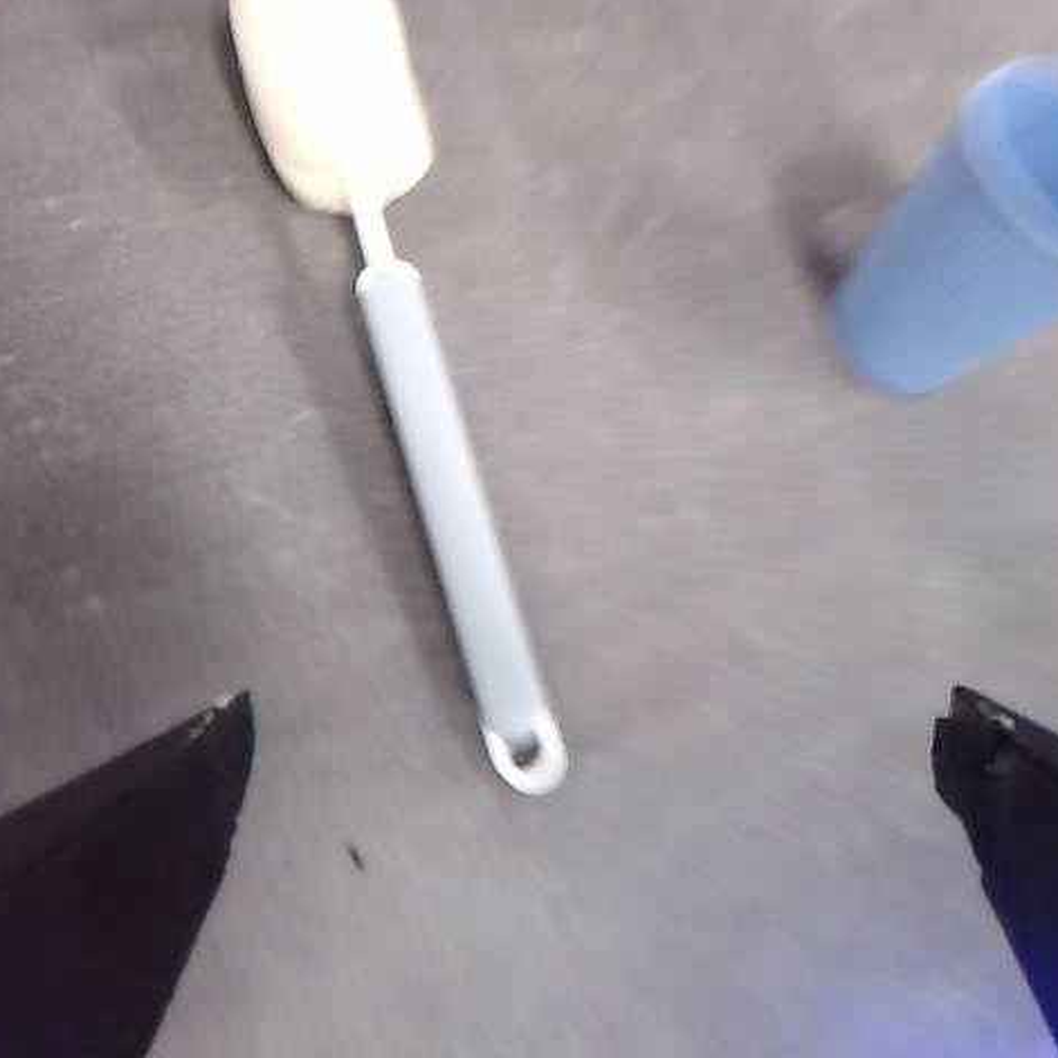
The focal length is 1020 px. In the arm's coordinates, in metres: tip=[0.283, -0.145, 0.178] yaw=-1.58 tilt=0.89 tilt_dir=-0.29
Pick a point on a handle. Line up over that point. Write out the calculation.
Handle: at (517, 722)
Spot straight below the gripper: (401, 900)
Gap right in the image ≈ 0.029 m
Gap up in the image ≈ 0.048 m
Image right, in the arm's axes = (cos(yaw), sin(yaw)) = (cos(-1.58), sin(-1.58)) = (-0.009, -1.000)
Image up, in the arm's axes = (-sin(yaw), cos(yaw)) = (1.000, -0.009)
Move = gap right · image right + gap up · image up = 0.029 · (-0.009, -1.000) + 0.048 · (1.000, -0.009) = (0.048, -0.029) m
Target = tip + move = (0.283, -0.145) + (0.048, -0.029) = (0.331, -0.174) m
Length of the move = √(0.048² + (-0.029)²) = 0.056 m
Lined up to begin with (within 0.02 m)? 0.056 ≥ 0.02, so no
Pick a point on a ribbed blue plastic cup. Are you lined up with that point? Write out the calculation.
Ribbed blue plastic cup: at (1050, 194)
Spot straight below the gripper: (401, 900)
Gap right in the image ≈ 0.201 m
Gap up in the image ≈ 0.240 m
Image right, in the arm's axes = (cos(yaw), sin(yaw)) = (cos(-1.58), sin(-1.58)) = (-0.009, -1.000)
Image up, in the arm's axes = (-sin(yaw), cos(yaw)) = (1.000, -0.009)
Move = gap right · image right + gap up · image up = 0.201 · (-0.009, -1.000) + 0.240 · (1.000, -0.009) = (0.238, -0.203) m
Target = tip + move = (0.283, -0.145) + (0.238, -0.203) = (0.521, -0.348) m
Length of the move = √(0.238² + (-0.203)²) = 0.313 m
Lined up (within 0.02 m)? 0.313 ≥ 0.02, so no
